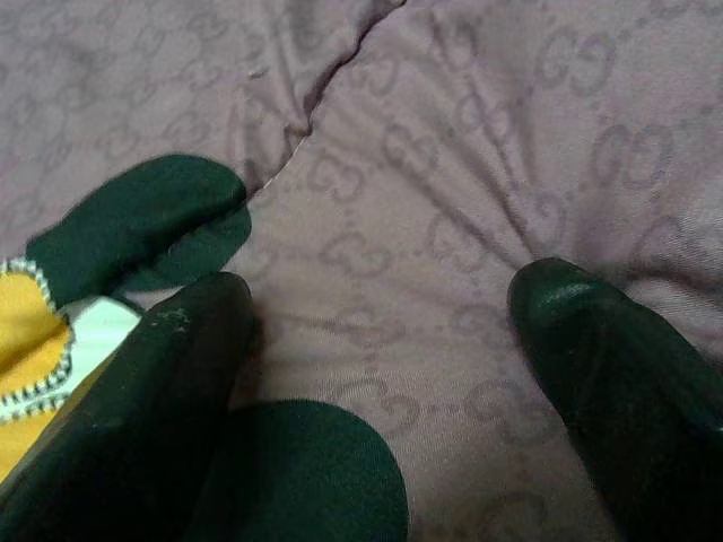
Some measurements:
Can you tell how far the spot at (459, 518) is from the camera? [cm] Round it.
approximately 8 centimeters

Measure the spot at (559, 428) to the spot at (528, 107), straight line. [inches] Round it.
approximately 3 inches

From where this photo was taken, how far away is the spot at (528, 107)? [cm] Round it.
approximately 11 centimeters

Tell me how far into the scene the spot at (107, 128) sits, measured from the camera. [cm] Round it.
approximately 13 centimeters

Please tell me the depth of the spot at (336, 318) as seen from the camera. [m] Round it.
approximately 0.10 meters

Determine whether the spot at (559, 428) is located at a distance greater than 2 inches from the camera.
yes

